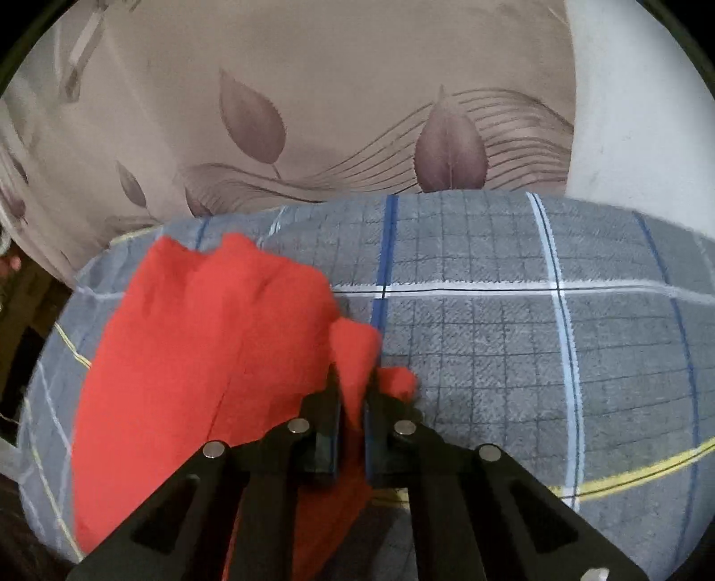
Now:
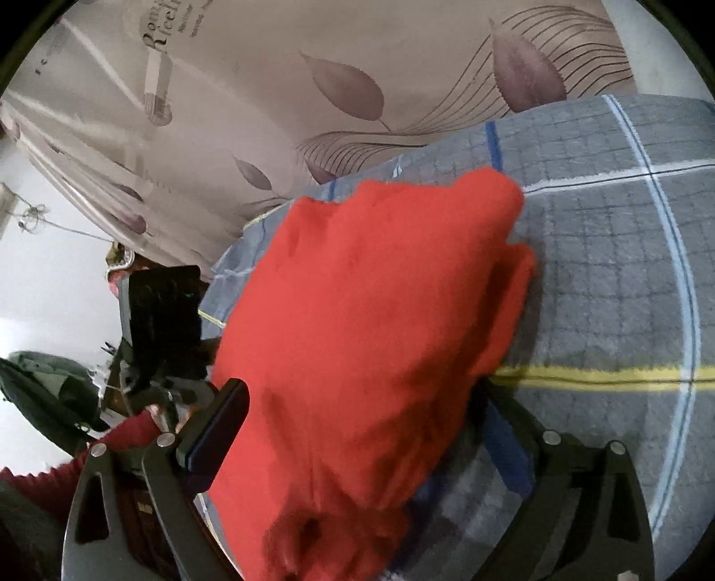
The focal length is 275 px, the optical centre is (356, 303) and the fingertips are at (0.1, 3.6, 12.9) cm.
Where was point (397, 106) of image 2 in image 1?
[297, 154]
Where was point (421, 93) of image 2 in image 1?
[327, 146]
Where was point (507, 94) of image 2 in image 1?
[421, 167]
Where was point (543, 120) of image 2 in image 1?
[454, 208]
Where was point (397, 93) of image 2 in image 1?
[301, 140]
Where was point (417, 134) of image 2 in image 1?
[308, 188]
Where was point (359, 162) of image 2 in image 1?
[239, 202]
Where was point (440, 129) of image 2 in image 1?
[335, 188]
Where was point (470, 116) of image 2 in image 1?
[371, 181]
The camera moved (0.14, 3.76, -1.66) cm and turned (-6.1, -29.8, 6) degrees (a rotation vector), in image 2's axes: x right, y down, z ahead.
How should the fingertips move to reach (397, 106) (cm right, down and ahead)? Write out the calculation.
In image 1: (297, 154)
Lens distortion: too large to triangulate
Depth ~ 19.7 cm
Right of the camera ~ 3.7 cm
Down from the camera ~ -17.6 cm
Offset = (right, down, depth) - fingertips = (3.7, -17.6, 19.7) - (0.1, 3.6, 12.9) = (3.6, -21.2, 6.8) cm
If I closed now, would that point be between the fingertips? no
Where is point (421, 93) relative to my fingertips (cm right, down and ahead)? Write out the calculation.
In image 1: (327, 146)
Lens distortion: too large to triangulate
Depth ~ 17.6 cm
Right of the camera ~ 5.4 cm
Down from the camera ~ -17.6 cm
Offset = (right, down, depth) - fingertips = (5.4, -17.6, 17.6) - (0.1, 3.6, 12.9) = (5.3, -21.2, 4.7) cm
If I closed now, would that point be between the fingertips? no
